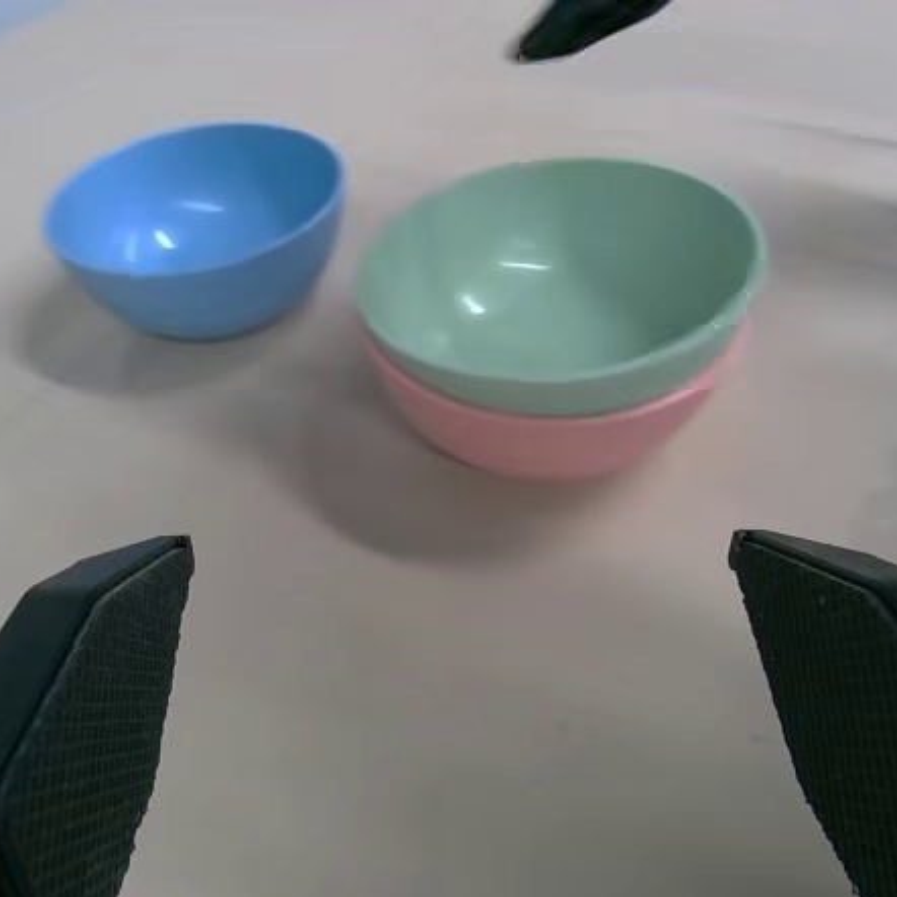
Query: More than 30 cm wide: is that true of the blue bowl near 197,232? True or false?
Result: false
Query: Need to know the nearer one: the pink bowl near 532,447 or the mint-green plastic bowl near 559,285.
Result: the pink bowl
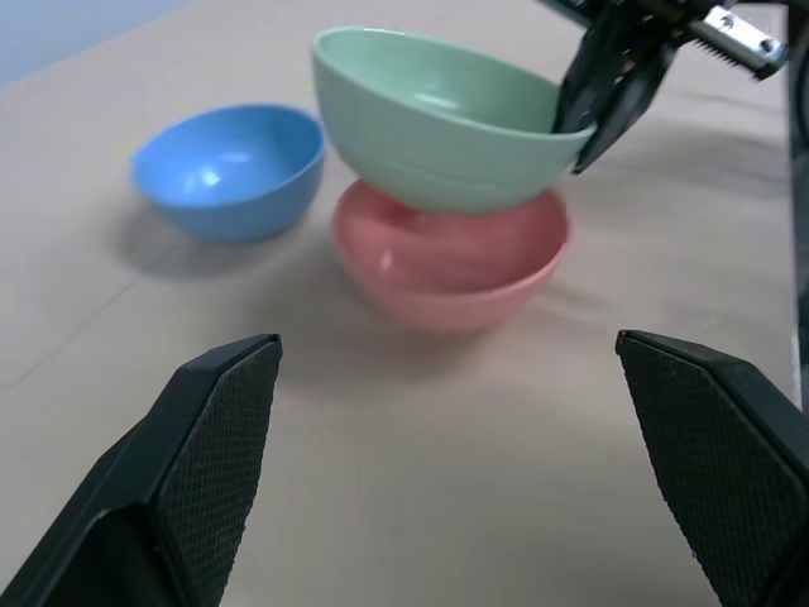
Query: More than 20 cm wide: is that true of the mint-green plastic bowl near 439,123? True or false?
Result: false
Query: Need to know the nearer one: the salmon-pink plastic bowl near 448,272 or the blue bowl near 231,173.
Result: the salmon-pink plastic bowl
